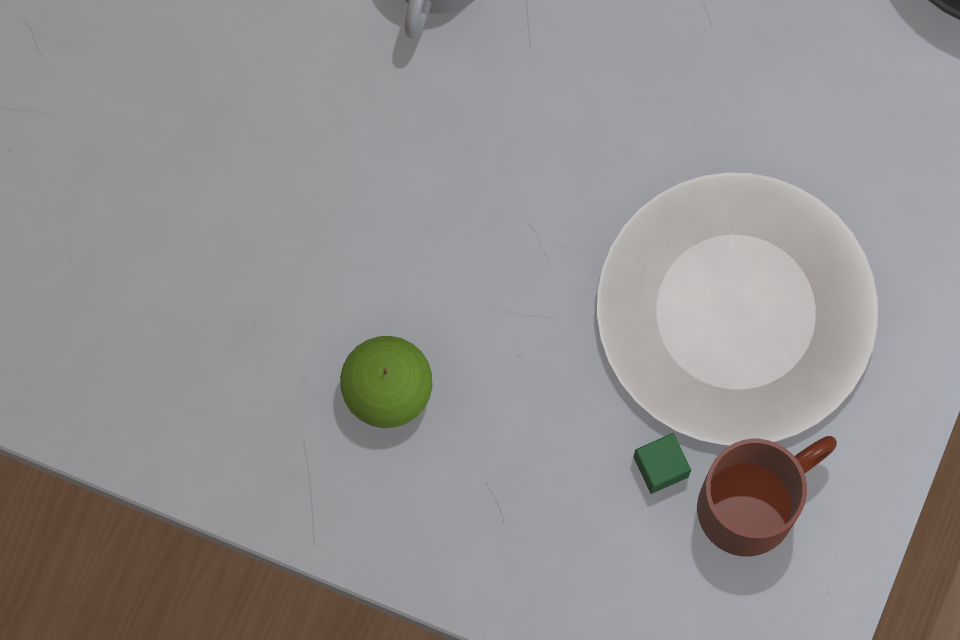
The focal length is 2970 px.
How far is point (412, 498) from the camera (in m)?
2.083
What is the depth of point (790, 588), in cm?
207.0
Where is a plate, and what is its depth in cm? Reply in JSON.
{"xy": [737, 308], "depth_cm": 211.3}
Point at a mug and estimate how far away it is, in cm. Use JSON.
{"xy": [756, 494], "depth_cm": 208.1}
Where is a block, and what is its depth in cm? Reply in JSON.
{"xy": [662, 463], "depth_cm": 206.0}
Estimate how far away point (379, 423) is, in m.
2.058
